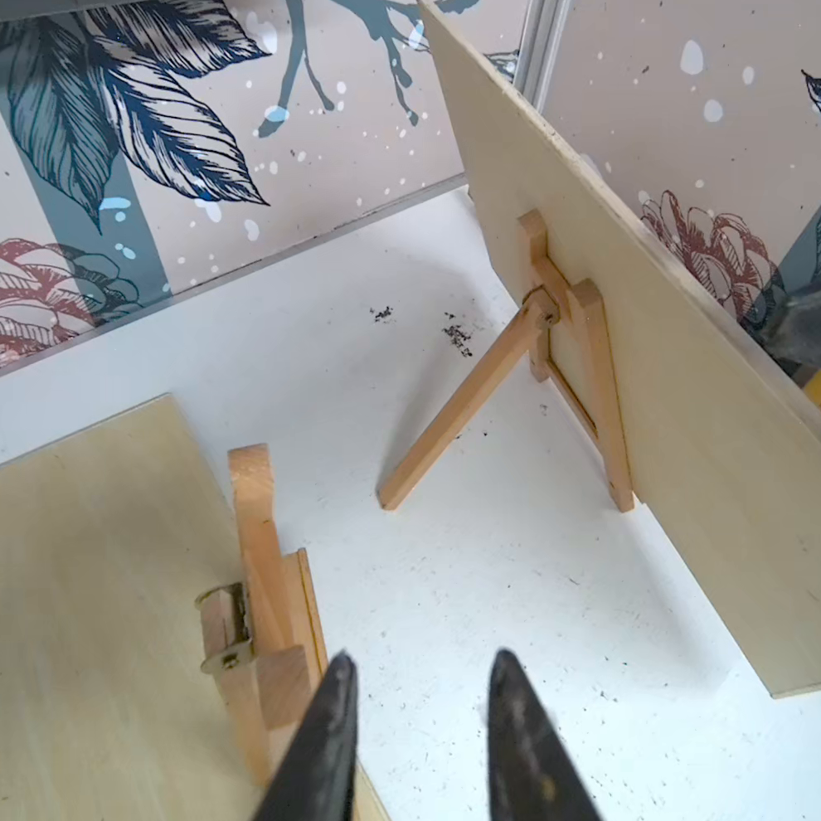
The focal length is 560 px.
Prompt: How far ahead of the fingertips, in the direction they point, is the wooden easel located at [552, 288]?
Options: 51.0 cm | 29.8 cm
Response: 29.8 cm

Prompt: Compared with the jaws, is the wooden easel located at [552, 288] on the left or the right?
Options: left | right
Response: right

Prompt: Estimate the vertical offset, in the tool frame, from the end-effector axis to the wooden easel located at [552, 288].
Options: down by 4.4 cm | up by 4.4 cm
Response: down by 4.4 cm

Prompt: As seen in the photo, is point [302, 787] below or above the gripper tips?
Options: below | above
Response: below

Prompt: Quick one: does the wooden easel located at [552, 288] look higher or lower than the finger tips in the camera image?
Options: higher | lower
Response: higher

